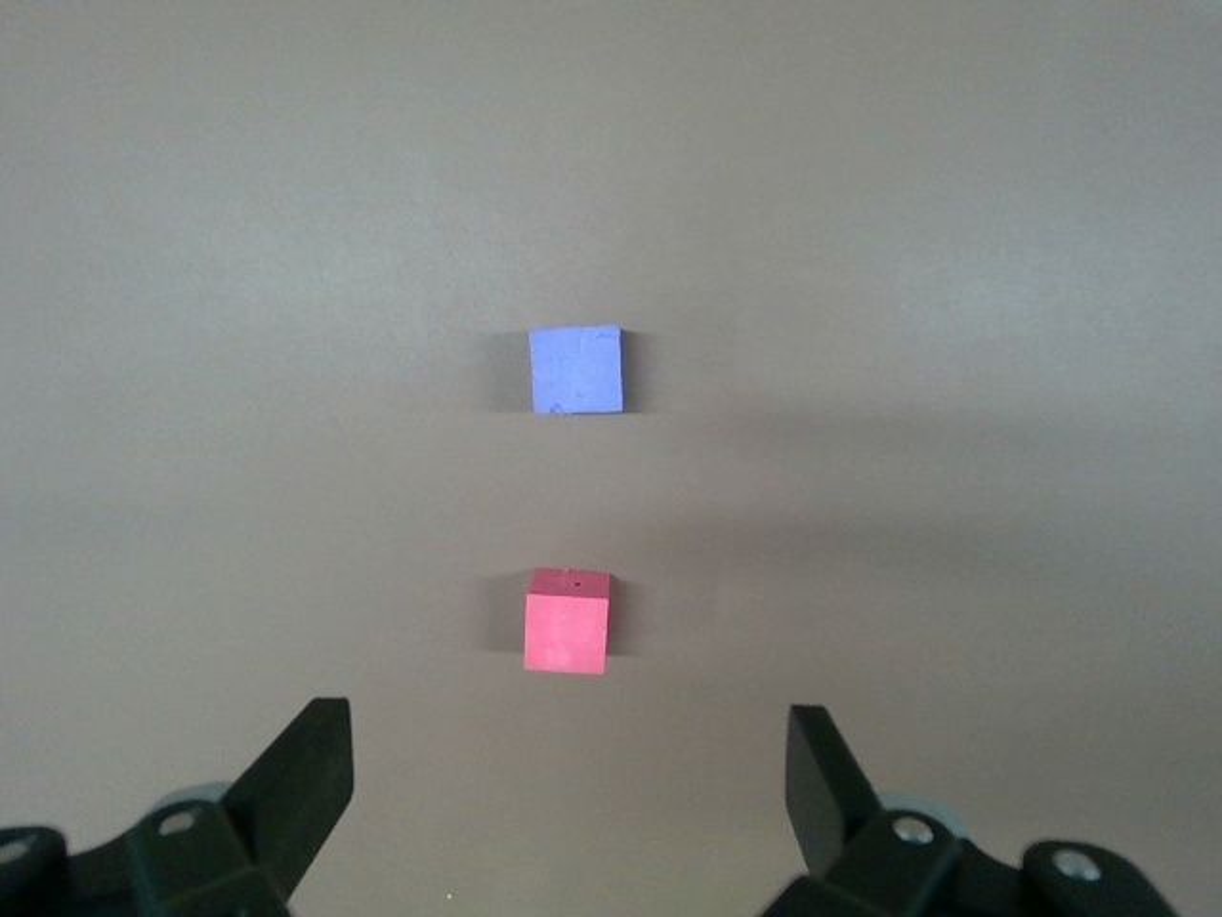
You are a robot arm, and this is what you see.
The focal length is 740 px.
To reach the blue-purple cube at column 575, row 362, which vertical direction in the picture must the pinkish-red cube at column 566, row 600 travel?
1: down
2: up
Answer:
2
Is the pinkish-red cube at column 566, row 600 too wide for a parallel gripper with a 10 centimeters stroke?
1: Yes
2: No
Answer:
2
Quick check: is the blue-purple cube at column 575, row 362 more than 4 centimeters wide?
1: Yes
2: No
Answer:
1
